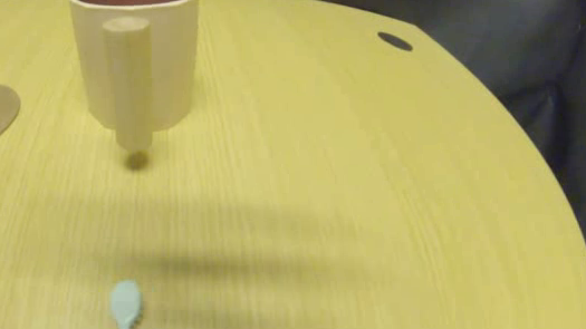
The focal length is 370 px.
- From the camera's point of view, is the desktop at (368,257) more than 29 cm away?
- Nope.
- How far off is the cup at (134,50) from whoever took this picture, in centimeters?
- 14.1 cm.
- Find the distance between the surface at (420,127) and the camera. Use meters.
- 0.340 m.
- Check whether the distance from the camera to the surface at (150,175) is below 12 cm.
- Nope.
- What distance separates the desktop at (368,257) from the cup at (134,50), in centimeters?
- 17.7 cm.
